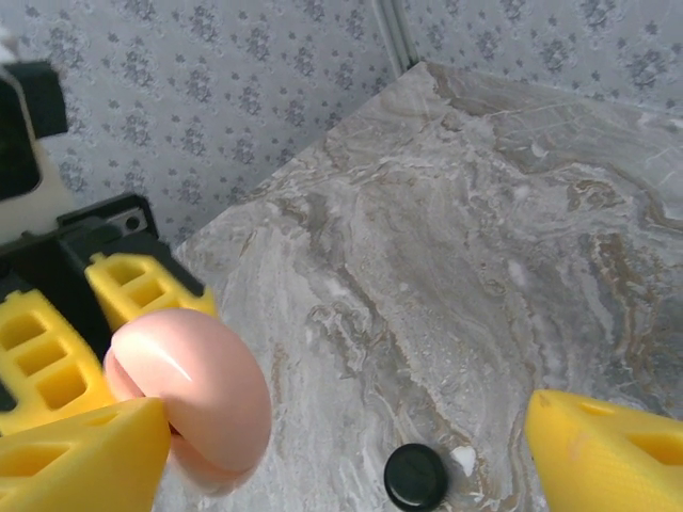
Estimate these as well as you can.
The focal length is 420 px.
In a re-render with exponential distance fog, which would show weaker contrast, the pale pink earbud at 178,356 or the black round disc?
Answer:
the black round disc
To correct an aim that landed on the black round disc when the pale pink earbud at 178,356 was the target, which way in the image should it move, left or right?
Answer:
left
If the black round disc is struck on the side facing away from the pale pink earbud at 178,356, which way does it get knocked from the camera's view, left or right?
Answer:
left
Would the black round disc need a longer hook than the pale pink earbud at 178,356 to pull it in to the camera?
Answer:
yes
